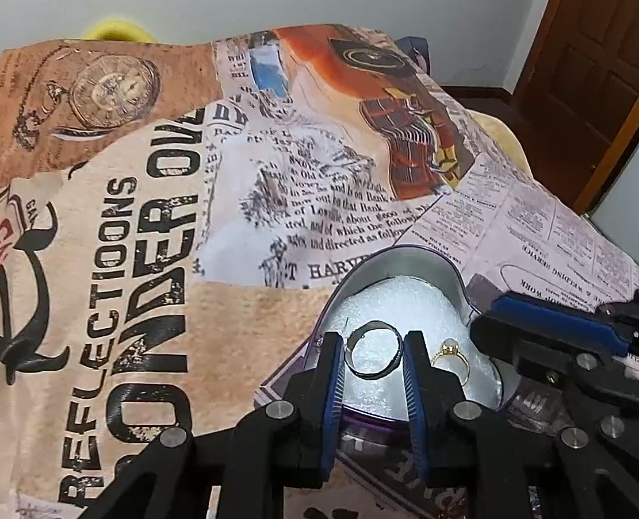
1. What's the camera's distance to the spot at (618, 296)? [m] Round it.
The camera is 0.20 m from the spot at (618, 296).
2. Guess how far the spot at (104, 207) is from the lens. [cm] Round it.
Approximately 21 cm.
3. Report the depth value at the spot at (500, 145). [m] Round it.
Somewhere near 0.41 m.
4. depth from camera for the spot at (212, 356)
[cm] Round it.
About 16 cm from the camera.
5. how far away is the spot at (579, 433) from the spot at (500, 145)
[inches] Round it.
My estimate is 17 in.
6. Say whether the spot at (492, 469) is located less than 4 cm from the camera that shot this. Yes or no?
no
